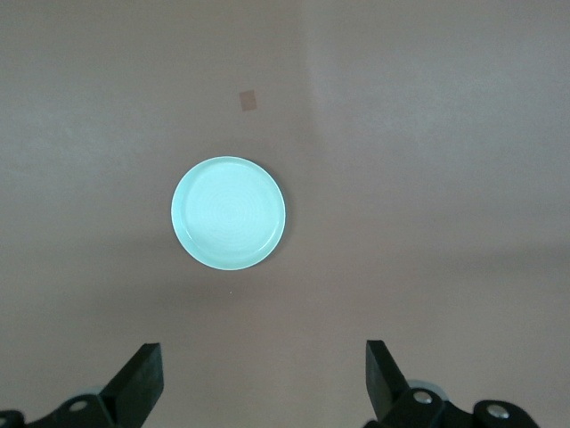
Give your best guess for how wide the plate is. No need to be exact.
Approximately 19 cm.
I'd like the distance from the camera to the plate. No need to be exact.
57 cm.
